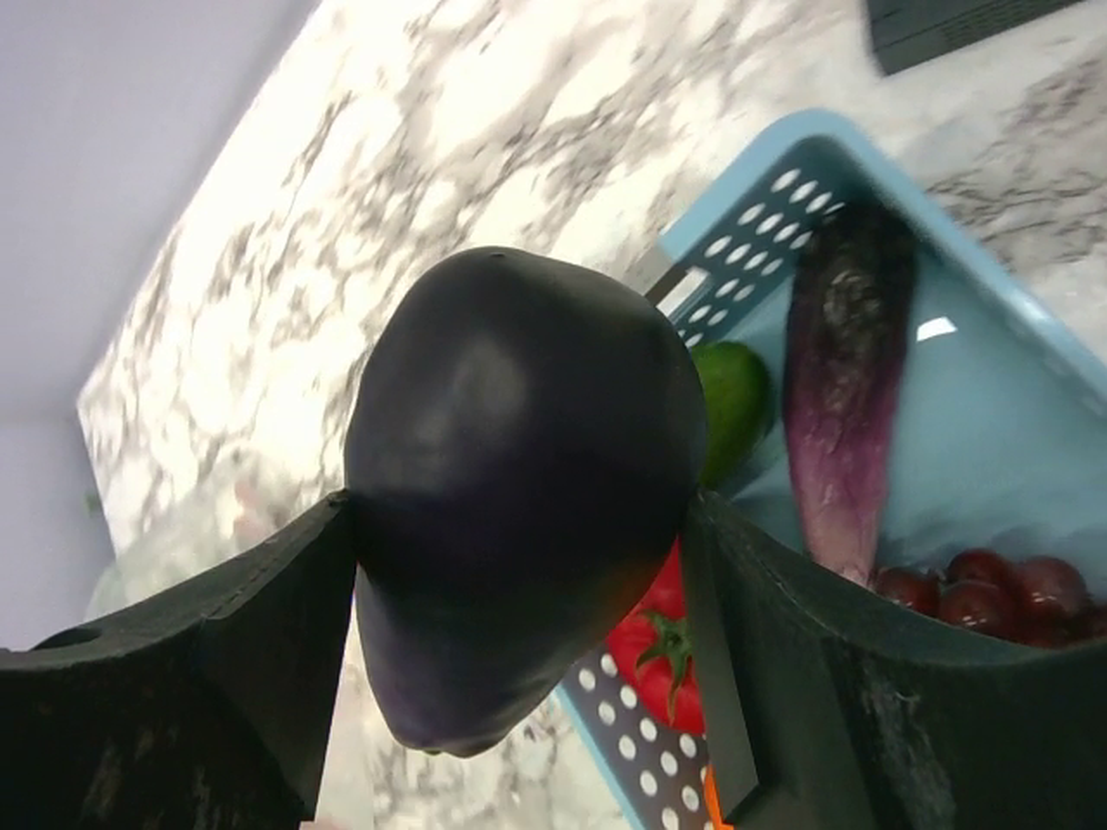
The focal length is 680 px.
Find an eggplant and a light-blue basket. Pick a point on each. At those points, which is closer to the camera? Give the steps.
Eggplant: at (528, 433), depth ~ 11.7 cm
Light-blue basket: at (1000, 431), depth ~ 24.2 cm
Compare the depths: 11.7 < 24.2
Closer: eggplant
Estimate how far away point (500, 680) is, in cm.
13.9
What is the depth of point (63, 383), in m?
0.770
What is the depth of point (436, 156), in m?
0.407
